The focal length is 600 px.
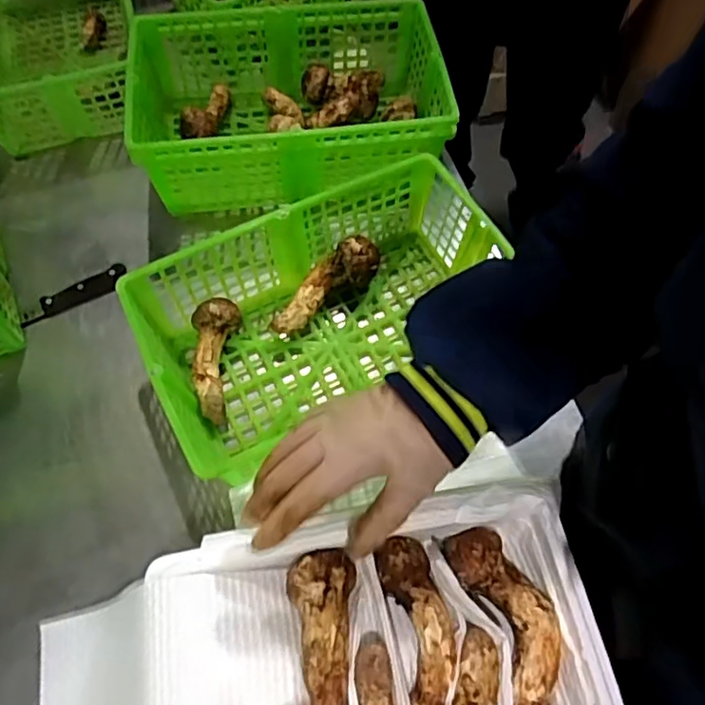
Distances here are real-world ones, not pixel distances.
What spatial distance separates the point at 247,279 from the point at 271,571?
30.8cm

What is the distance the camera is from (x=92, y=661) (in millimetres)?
477

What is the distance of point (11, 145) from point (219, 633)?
0.645 metres

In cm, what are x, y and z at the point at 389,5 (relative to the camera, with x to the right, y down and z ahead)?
(4.2, -40.0, 69.5)

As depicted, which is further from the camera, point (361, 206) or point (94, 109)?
point (94, 109)

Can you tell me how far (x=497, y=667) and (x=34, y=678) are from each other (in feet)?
1.250

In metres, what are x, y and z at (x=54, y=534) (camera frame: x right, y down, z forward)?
(-0.274, 0.168, 0.550)

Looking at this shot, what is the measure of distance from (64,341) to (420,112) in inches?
19.00

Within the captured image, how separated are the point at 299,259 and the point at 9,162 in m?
0.410

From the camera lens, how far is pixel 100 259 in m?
0.674

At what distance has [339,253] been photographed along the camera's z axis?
2.019 feet

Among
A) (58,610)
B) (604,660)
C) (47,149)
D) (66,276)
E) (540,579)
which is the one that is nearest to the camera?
(604,660)

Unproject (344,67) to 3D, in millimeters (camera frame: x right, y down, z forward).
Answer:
(-10, -356, 755)

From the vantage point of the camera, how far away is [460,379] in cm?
36.0

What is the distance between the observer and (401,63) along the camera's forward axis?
75.2 centimetres

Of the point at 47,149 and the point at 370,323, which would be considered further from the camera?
the point at 47,149

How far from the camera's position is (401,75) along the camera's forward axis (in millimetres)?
763

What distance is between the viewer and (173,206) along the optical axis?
0.679 metres

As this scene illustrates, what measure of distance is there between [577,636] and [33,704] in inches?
17.11

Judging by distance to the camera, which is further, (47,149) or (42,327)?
(47,149)

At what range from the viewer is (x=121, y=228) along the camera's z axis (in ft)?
2.308

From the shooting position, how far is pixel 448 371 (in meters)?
0.362

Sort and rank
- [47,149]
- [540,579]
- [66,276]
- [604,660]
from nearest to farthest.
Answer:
1. [604,660]
2. [540,579]
3. [66,276]
4. [47,149]
